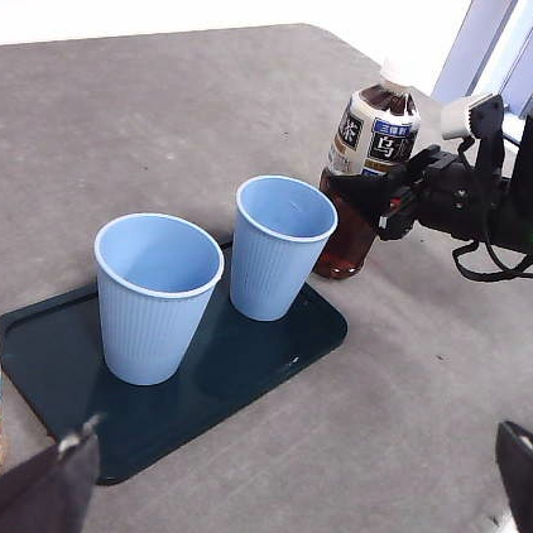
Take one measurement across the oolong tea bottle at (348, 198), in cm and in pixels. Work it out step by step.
True size ≈ 20.5 cm
Edge pixels: (318, 272), (402, 72)
Size in the image = √((402 − 318)² + (272 − 72)²) = 217 px
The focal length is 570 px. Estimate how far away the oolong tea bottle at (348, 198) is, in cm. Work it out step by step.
Distance from the camera = focal length × true size ÷ size in the image = 570 × 20.5 ÷ 217 = 53.8 cm
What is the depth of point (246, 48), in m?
0.952
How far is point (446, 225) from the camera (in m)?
0.502
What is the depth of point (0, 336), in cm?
42.7
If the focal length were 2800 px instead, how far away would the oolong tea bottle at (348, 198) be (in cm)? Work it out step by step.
Distance from the camera = focal length × true size ÷ size in the image = 2800 × 20.5 ÷ 217 = 264.5 cm
